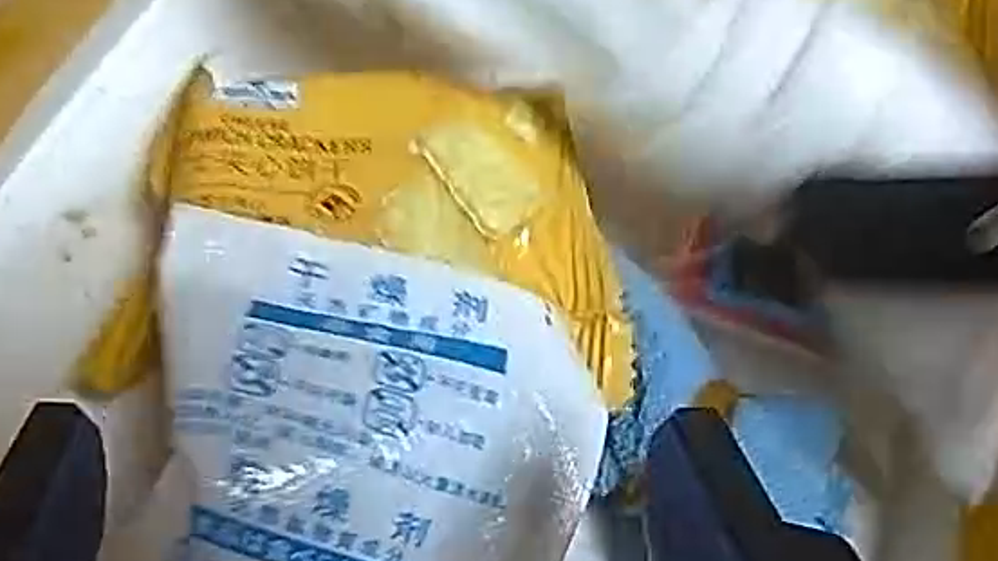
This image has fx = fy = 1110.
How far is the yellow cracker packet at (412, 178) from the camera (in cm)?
17.9
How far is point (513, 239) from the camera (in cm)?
16.6
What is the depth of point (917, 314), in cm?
15.4
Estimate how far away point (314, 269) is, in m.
0.154
